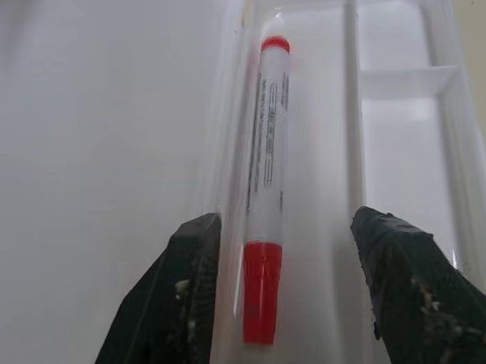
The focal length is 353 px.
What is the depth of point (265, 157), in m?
0.137
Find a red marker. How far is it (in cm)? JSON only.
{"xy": [266, 214], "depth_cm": 12.9}
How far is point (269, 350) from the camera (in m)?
0.115
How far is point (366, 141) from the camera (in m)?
0.142
